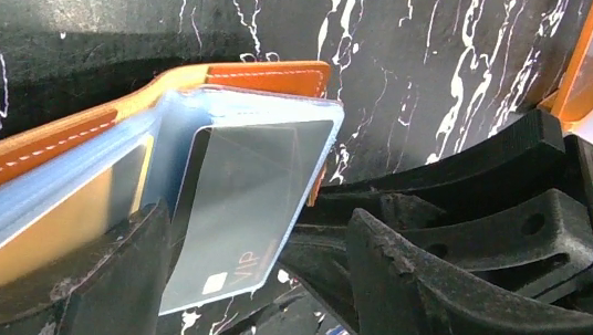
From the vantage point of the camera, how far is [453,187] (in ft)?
0.621

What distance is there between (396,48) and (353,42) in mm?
39

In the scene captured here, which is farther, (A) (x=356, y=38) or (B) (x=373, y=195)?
(A) (x=356, y=38)

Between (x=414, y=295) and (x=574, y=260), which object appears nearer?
(x=414, y=295)

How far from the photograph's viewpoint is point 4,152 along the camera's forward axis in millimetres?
105

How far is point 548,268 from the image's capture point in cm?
14.4

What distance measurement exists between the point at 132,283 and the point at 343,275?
0.357 feet

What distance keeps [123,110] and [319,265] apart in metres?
0.108

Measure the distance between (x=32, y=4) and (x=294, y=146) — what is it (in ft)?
0.285

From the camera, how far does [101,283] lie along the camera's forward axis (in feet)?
0.285

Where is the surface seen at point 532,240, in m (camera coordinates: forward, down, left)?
(0.144, 0.021, -0.068)

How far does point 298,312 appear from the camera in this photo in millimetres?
311

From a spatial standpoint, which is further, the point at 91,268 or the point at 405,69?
the point at 405,69

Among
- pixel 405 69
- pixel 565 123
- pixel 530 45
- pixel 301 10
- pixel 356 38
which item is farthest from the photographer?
pixel 565 123

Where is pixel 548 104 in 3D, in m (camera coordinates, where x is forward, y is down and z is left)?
(0.485, -0.062, -0.247)

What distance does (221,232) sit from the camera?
0.168 metres

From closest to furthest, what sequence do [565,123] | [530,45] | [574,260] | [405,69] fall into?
1. [574,260]
2. [405,69]
3. [530,45]
4. [565,123]

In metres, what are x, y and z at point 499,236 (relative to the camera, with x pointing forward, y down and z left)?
(0.153, 0.021, -0.063)

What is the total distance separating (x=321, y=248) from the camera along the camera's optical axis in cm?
19.2

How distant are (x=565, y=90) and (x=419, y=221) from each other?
327mm

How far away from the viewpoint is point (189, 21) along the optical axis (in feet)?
0.496

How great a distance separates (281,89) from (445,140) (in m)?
0.221

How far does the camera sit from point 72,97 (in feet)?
0.438
